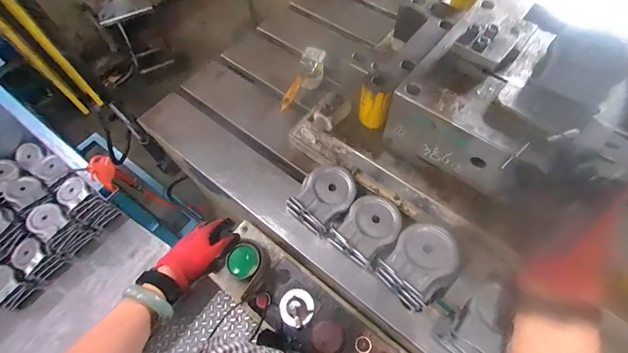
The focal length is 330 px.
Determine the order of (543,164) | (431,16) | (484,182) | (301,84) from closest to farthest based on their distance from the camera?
(543,164)
(484,182)
(431,16)
(301,84)

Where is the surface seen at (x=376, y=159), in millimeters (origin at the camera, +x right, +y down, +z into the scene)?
(114, -30, 603)

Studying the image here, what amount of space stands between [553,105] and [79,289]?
1271 millimetres

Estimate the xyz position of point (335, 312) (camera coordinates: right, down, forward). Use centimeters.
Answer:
(4.2, 26.7, 65.0)

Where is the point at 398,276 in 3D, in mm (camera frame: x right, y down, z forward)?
(139, 163, 543)

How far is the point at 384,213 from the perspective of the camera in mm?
622

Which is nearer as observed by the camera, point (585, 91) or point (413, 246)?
point (585, 91)

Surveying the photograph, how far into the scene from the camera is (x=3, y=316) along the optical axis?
3.140 ft

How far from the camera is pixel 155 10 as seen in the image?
218.4 cm

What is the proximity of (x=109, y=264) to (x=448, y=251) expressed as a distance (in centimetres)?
103.4

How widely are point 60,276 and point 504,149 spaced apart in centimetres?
123.3

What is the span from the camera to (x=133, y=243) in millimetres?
1095

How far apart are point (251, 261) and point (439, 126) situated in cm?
48.9

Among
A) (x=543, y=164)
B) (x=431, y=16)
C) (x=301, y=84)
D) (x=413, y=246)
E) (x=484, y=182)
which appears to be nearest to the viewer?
(x=543, y=164)

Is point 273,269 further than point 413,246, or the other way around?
point 273,269

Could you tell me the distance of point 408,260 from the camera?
55.3 cm

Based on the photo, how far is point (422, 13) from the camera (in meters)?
0.668

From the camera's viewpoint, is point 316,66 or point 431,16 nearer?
point 431,16

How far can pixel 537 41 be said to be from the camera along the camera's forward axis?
1.769 ft

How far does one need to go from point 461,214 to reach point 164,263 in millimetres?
467

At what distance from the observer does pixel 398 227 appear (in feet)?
1.992

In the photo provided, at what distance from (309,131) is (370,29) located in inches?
24.13

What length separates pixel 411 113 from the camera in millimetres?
506
